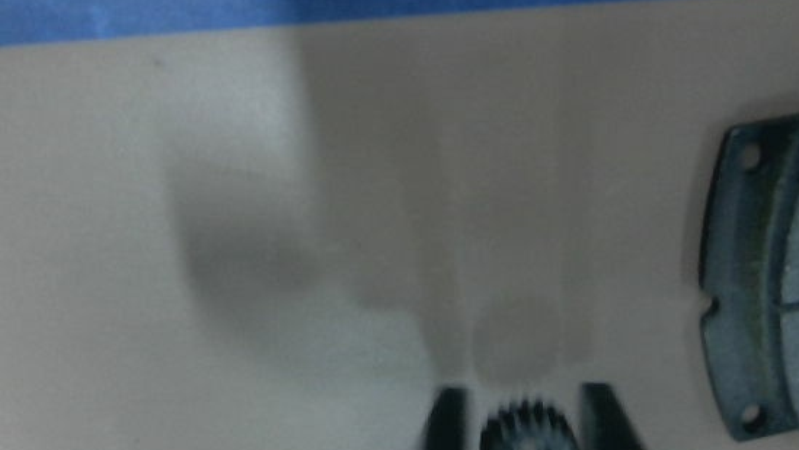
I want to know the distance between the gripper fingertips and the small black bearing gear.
0.2 inches
